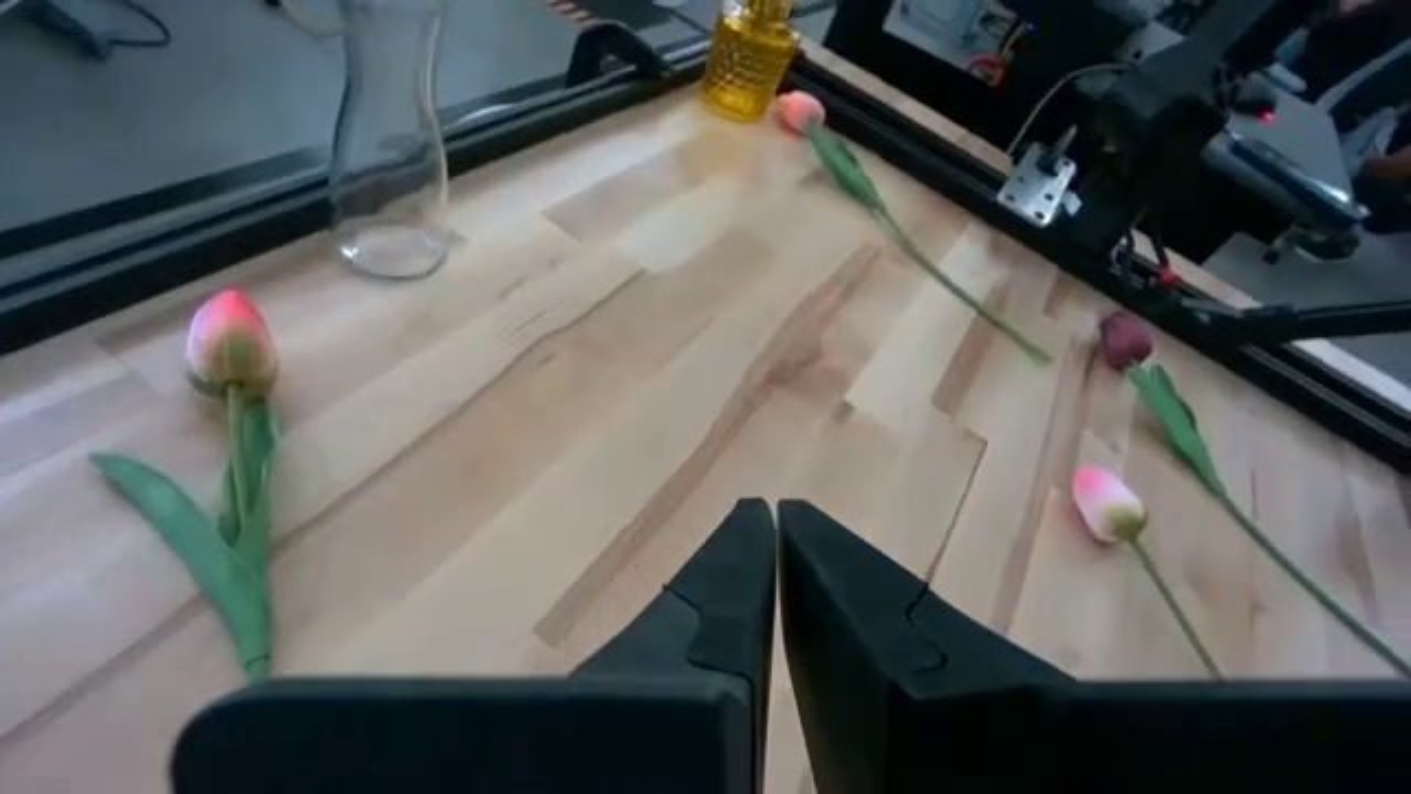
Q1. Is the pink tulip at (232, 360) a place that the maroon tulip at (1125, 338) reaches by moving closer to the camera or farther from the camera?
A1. closer

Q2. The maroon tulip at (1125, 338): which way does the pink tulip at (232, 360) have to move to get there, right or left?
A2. right

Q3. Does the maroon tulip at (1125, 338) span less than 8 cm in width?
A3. yes

